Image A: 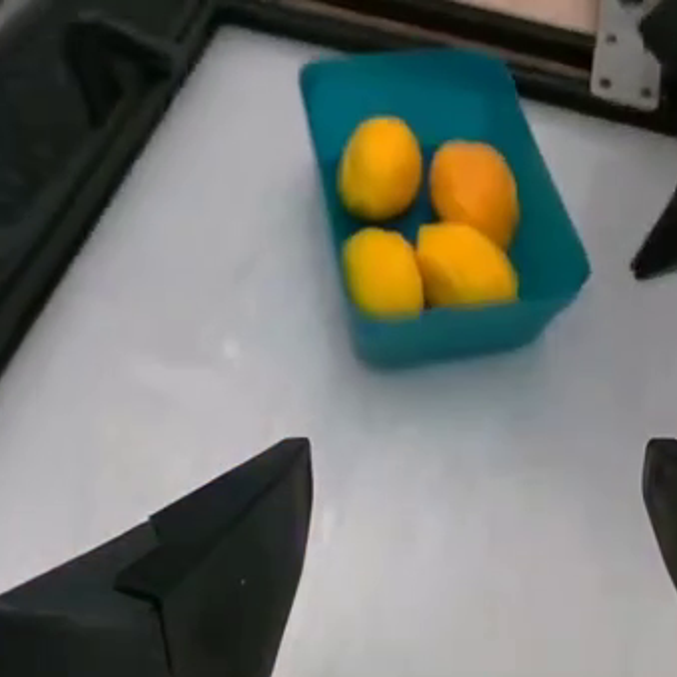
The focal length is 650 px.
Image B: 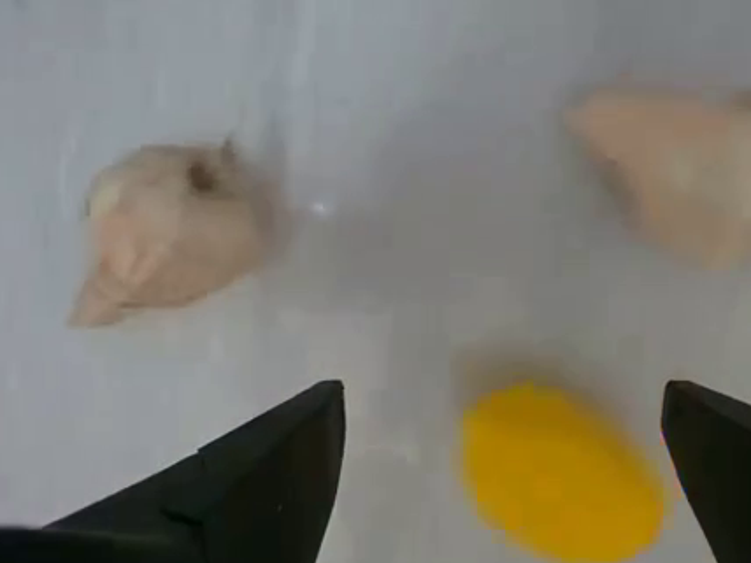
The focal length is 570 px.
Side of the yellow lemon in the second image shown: right.
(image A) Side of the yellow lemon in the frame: right.
